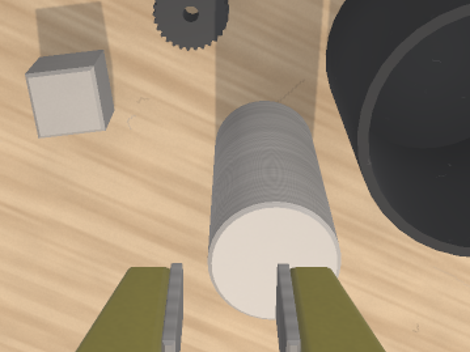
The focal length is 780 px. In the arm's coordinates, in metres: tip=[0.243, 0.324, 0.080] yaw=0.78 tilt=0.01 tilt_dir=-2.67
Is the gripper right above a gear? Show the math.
Gear: pixel (185, 21)
Going straight down, the gripper lands at: (233, 8)
Gap right in the picture ≈ -0.017 m
Gap up in the picture ≈ -0.002 m
Picture right, in the arm's axes = (cos(yaw), sin(yaw)) = (cos(0.78), sin(0.78)) = (0.711, 0.703)
Picture up, in the arm's axes = (-sin(yaw), cos(yaw)) = (-0.703, 0.711)
Move = gap right · picture right + gap up · picture up = -0.017 · (0.711, 0.703) + (-0.002) · (-0.703, 0.711) = (-0.011, -0.013) m
New position = tip + move = (0.243, 0.324) + (-0.011, -0.013) = (0.232, 0.311) m
Distance to move = √((-0.011)² + (-0.013)²) = 0.017 m
Lined up (within 0.02 m)? 0.017 < 0.02, so yes
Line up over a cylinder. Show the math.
Cylinder: pixel (266, 206)
Going straight down, the gripper lands at: (233, 8)
Gap right in the picture ≈ 0.009 m
Gap up in the picture ≈ -0.035 m
Picture right, in the arm's axes = (cos(yaw), sin(yaw)) = (cos(0.78), sin(0.78)) = (0.711, 0.703)
Picture up, in the arm's axes = (-sin(yaw), cos(yaw)) = (-0.703, 0.711)
Move = gap right · picture right + gap up · picture up = 0.009 · (0.711, 0.703) + (-0.035) · (-0.703, 0.711) = (0.031, -0.019) m
New position = tip + move = (0.243, 0.324) + (0.031, -0.019) = (0.274, 0.305) m
Distance to move = √(0.031² + (-0.019)²) = 0.036 m
Lined up to begin with (within 0.02 m)? 0.036 ≥ 0.02, so no
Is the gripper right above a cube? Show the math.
Cube: pixel (70, 93)
Going straight down, the gripper lands at: (233, 8)
Gap right in the picture ≈ -0.054 m
Gap up in the picture ≈ -0.025 m
Picture right, in the arm's axes = (cos(yaw), sin(yaw)) = (cos(0.78), sin(0.78)) = (0.711, 0.703)
Picture up, in the arm's axes = (-sin(yaw), cos(yaw)) = (-0.703, 0.711)
Move = gap right · picture right + gap up · picture up = -0.054 · (0.711, 0.703) + (-0.025) · (-0.703, 0.711) = (-0.021, -0.056) m
New position = tip + move = (0.243, 0.324) + (-0.021, -0.056) = (0.222, 0.268) m
Distance to move = √((-0.021)² + (-0.056)²) = 0.060 m
Lined up (within 0.02 m)? 0.060 ≥ 0.02, so no
